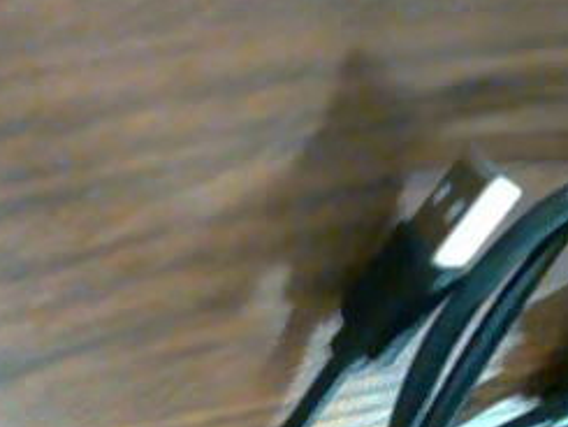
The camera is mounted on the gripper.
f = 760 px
Not the pixel distance, the real one: how far is the surface at (17, 91) from the USB plug at pixel (453, 212)?
Answer:
Approximately 5.6 cm.
How far is the surface at (33, 395) away from the surface at (545, 31)?
Answer:
It's about 8.7 cm.
Estimate how far from the lens the surface at (17, 91) is.
Answer:
The depth is 9.6 cm.
